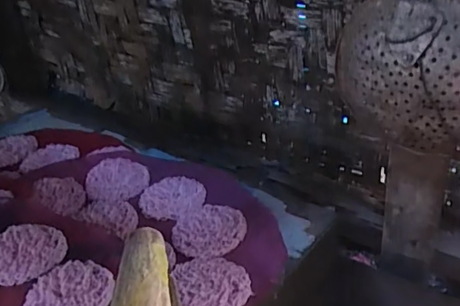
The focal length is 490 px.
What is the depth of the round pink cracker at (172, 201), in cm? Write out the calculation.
Opposite edges: (142, 213), (200, 183)
Real size ≈ 8.0 cm
Size in the image = √((200 - 142)² + (213 - 183)²) = 65 px
Distance from the camera = focal length × real size / size in the image = 490 × 8.0 / 65 = 60.3 cm
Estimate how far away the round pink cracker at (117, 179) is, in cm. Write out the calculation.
Opposite edges: (85, 178), (149, 178)
Real size ≈ 8.2 cm
Size in the image = 149 - 85 = 64 px
Distance from the camera = focal length × real size / size in the image = 490 × 8.2 / 64 = 62.8 cm
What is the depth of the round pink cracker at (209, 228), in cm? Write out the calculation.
Opposite edges: (172, 231), (247, 231)
Real size ≈ 8.3 cm
Size in the image = 247 - 172 = 75 px
Distance from the camera = focal length × real size / size in the image = 490 × 8.3 / 75 = 54.2 cm
